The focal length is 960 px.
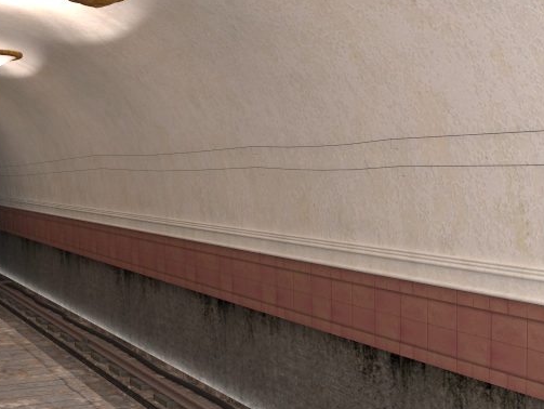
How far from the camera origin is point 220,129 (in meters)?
11.1

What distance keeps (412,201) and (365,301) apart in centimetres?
126

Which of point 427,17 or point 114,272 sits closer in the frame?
point 427,17

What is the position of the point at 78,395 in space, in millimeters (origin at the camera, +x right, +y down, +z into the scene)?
(-1708, 1685, 8285)

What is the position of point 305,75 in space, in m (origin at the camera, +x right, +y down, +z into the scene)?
(0.29, -1.16, 8.80)

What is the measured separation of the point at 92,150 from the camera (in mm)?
16206

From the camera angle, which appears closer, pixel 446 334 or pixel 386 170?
pixel 446 334

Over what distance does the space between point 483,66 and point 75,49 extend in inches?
293

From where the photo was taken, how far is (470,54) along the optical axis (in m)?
6.78

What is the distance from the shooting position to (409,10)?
22.9 ft

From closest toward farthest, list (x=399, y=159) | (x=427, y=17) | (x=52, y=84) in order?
(x=427, y=17)
(x=399, y=159)
(x=52, y=84)

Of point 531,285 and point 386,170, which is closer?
point 531,285

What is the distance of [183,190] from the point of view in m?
12.9

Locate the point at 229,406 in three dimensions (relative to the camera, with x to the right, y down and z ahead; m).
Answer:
(-0.51, 2.45, 11.54)

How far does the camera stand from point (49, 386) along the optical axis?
8619 mm

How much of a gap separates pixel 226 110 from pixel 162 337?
16.0 feet

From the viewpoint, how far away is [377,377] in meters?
8.98

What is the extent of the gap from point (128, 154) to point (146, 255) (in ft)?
5.16

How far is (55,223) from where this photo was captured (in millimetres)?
19768

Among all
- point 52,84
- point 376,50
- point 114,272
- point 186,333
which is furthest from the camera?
point 114,272

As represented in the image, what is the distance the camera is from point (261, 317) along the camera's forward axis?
11.2 meters

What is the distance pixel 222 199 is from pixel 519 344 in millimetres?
5359

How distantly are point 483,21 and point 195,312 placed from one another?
7.55 m
